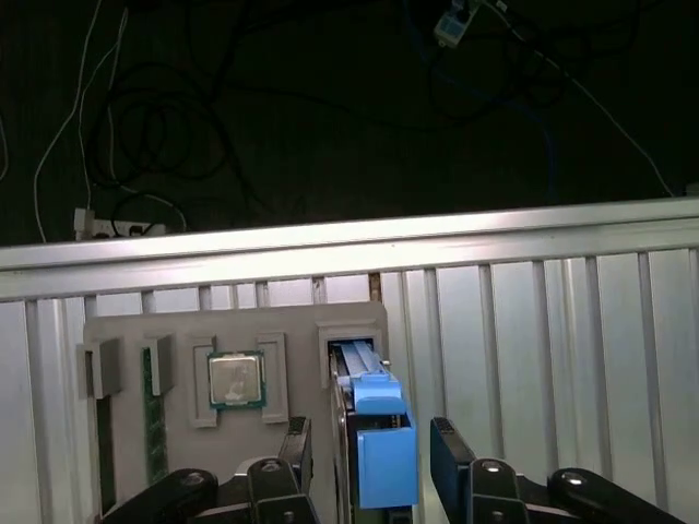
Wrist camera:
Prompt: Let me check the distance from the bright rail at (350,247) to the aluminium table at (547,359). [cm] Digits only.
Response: 16.5

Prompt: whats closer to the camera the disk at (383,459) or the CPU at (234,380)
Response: disk

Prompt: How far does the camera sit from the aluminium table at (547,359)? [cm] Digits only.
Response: 31.2

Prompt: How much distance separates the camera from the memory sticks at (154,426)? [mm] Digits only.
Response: 274

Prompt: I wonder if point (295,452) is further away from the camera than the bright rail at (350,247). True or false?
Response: False.

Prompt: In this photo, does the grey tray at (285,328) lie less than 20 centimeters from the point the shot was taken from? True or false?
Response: False.

